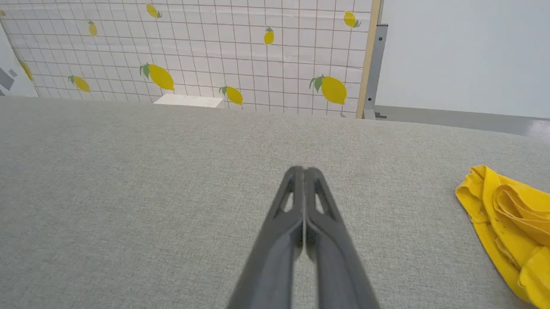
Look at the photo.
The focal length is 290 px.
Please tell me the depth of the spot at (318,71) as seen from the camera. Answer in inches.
34.9
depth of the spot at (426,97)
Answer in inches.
40.4
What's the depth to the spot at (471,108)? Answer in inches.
40.1
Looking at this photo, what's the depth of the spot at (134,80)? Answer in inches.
41.2
